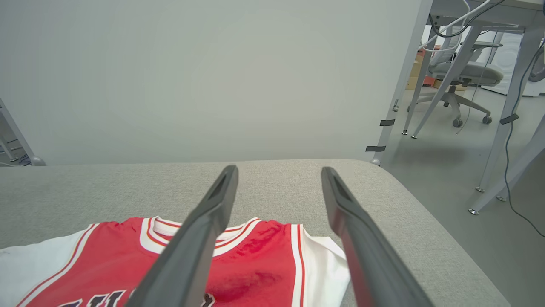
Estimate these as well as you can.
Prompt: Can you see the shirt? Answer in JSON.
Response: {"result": true}

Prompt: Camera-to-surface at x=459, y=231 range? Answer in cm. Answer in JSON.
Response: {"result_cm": 77.1}

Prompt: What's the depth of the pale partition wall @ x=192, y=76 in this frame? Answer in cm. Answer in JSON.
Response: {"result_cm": 55.6}

